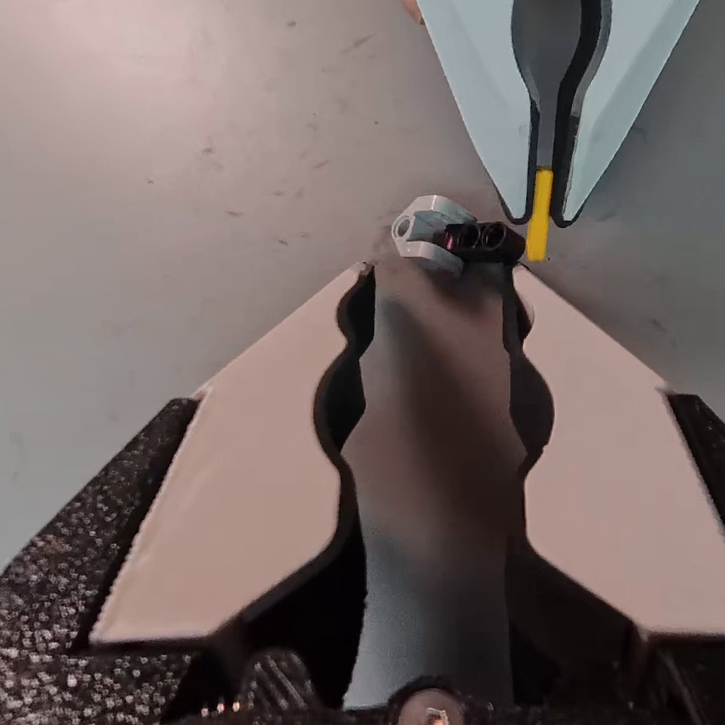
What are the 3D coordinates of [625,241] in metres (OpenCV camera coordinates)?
(0.067, -0.031, 0.144)

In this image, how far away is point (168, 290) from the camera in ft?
0.574

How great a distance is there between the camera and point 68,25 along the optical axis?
196 mm

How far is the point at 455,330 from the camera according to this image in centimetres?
15.2

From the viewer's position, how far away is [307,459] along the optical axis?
0.086 meters

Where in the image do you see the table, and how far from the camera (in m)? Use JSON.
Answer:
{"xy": [42, 99], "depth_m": 0.195}

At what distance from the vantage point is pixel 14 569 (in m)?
0.078

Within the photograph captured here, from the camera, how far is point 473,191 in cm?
15.6

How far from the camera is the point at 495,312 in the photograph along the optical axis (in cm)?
15.0

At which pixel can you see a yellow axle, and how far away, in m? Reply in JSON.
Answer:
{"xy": [539, 213], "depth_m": 0.128}

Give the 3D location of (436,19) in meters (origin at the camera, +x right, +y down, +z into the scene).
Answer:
(0.014, -0.063, 0.108)

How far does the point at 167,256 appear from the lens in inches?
6.96
